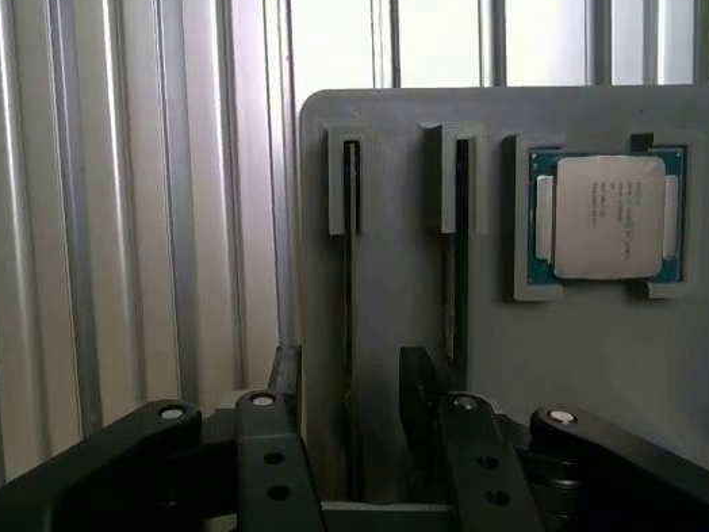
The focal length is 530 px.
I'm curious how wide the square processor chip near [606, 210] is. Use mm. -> 51 millimeters.
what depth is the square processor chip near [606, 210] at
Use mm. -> 179 millimeters.
